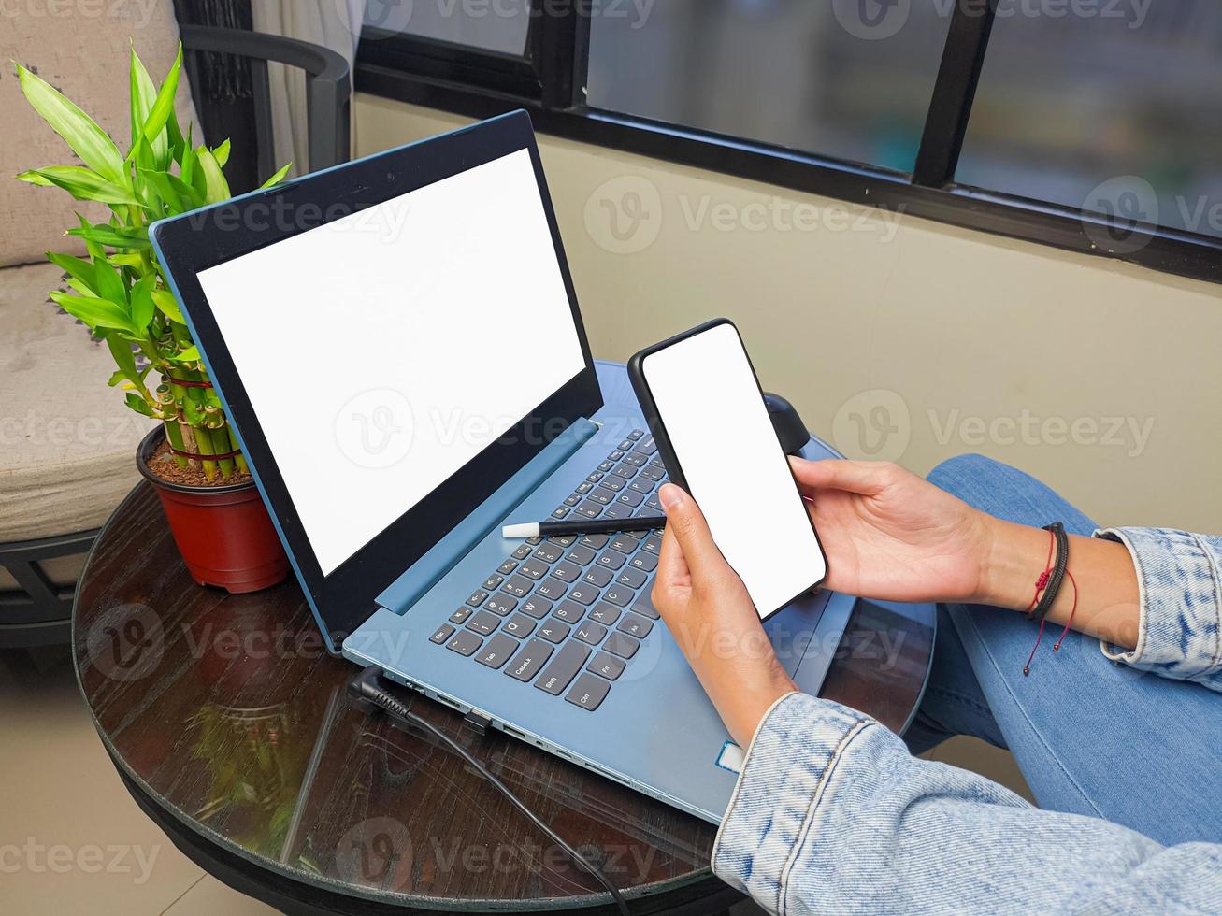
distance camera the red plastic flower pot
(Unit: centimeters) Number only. 61.1
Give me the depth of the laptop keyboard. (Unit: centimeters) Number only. 63.0
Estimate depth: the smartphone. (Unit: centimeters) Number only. 62.2
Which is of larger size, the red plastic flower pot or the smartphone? smartphone
